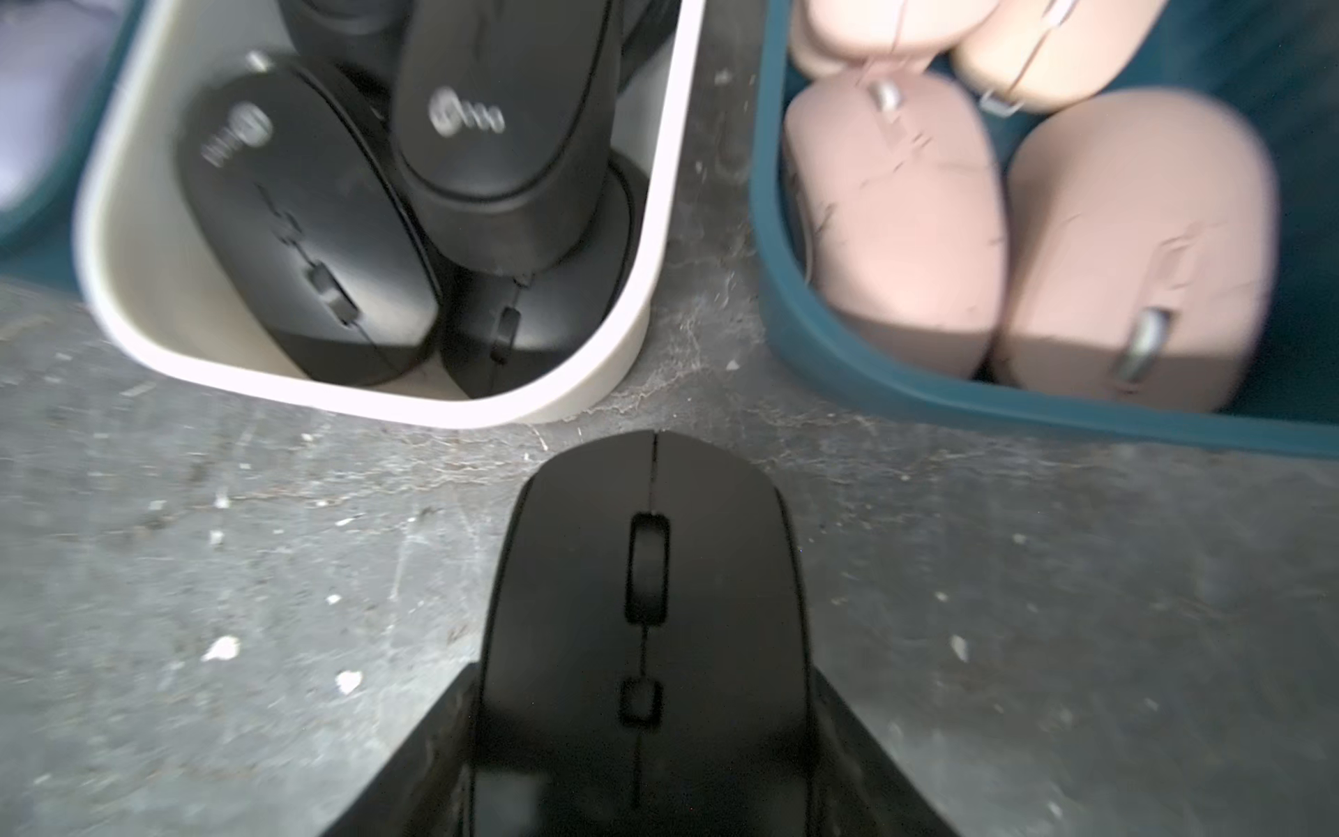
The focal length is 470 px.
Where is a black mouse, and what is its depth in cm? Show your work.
Position in the image: (332, 268)
Edges: (228, 275), (387, 179)
Apparent span = √((387 - 228)² + (275 - 179)²) = 186 px
True span ≈ 5.5 cm
Depth = focal length · true span / apparent span = 470 · 5.5 / 186 = 13.9 cm
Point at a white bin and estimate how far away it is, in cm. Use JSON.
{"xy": [160, 294], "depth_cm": 13.8}
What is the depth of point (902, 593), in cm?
15.2
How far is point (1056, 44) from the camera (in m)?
0.15
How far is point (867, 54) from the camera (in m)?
0.15
